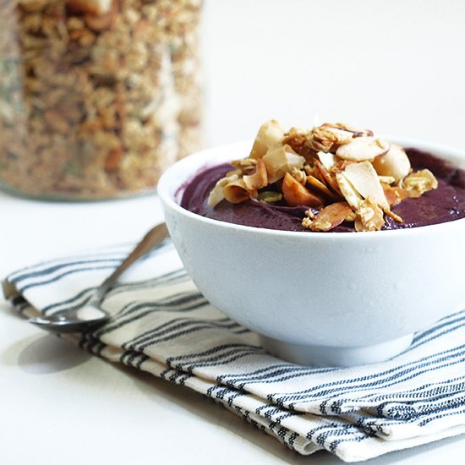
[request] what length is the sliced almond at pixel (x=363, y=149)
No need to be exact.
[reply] about 22 millimetres
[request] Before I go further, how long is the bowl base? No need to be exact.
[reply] about 55 millimetres
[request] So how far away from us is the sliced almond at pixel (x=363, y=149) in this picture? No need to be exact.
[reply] about 590 millimetres
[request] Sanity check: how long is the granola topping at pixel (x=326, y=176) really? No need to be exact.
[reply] about 87 millimetres
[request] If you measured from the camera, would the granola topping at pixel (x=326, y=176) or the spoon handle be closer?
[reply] the granola topping
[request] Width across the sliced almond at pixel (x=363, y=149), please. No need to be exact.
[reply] about 9 millimetres
